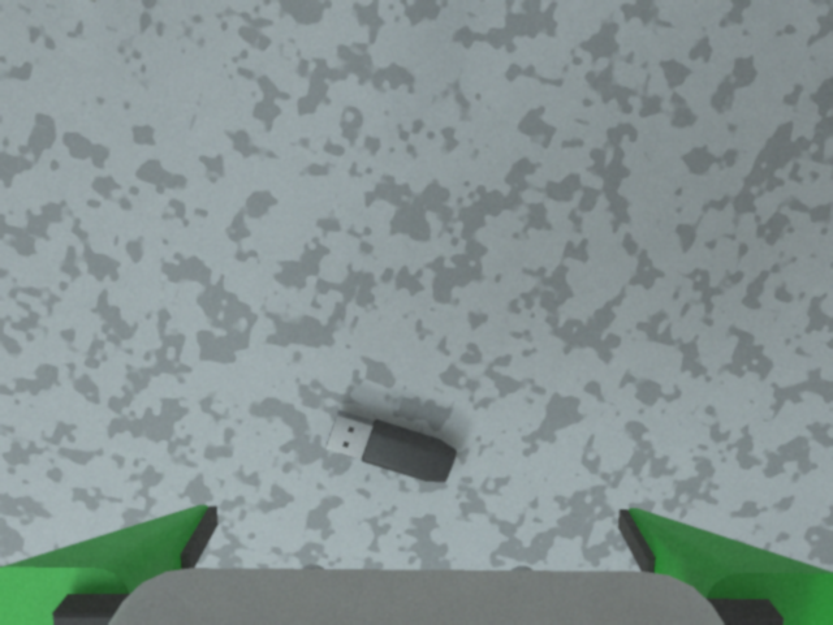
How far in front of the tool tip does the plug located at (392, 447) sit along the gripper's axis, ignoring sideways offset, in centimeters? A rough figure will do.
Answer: 5 cm.
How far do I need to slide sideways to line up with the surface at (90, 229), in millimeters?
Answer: 97 mm to the left.
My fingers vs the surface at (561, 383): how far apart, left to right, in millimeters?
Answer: 46 mm to the right.
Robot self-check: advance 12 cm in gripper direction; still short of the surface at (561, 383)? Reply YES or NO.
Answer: NO.
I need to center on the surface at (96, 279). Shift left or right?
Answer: Left.
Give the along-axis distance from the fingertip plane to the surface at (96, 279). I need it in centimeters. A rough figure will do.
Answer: 5 cm.
